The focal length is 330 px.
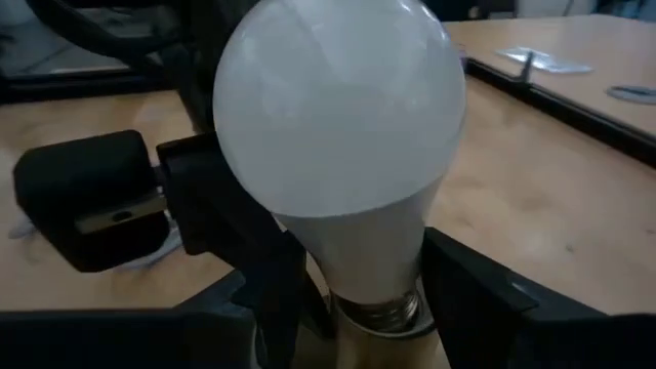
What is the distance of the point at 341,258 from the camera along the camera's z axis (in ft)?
0.250

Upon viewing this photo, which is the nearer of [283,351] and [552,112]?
[283,351]

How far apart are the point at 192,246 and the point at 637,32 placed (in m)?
1.195

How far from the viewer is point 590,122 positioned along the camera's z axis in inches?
14.75

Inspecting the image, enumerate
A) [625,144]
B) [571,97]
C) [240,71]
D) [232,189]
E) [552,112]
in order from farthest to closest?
[571,97], [552,112], [625,144], [232,189], [240,71]

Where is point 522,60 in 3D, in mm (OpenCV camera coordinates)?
(367, -240, 633)

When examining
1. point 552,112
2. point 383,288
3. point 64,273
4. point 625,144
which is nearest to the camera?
point 383,288

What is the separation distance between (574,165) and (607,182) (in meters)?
0.033

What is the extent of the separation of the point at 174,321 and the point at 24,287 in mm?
252

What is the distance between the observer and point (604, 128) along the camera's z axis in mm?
362

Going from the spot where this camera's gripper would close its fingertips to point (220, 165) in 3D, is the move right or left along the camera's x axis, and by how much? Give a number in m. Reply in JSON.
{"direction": "left", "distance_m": 0.052}

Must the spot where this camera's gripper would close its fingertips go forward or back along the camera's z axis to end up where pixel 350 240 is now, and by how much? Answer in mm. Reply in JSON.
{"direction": "back", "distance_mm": 41}

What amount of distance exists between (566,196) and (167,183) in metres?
0.311

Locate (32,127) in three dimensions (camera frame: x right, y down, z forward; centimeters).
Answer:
(-36.2, -7.1, 40.0)

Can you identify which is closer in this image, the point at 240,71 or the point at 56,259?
the point at 240,71

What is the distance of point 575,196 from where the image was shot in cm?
28.6

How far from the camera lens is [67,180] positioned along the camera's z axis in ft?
0.356

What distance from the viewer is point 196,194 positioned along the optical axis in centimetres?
12.5

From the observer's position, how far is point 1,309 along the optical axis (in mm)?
196

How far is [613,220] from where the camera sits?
0.259 m

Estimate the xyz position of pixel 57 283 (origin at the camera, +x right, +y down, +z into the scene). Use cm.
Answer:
(-17.5, 6.2, 21.1)

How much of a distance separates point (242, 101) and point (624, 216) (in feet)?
1.062

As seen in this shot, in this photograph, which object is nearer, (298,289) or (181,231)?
(298,289)

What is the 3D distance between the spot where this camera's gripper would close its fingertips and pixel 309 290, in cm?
3.5

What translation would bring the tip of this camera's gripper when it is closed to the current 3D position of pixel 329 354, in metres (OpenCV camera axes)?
(-0.011, 0.068, 0.062)

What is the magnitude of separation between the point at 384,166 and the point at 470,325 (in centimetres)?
4.3

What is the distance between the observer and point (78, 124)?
408 millimetres
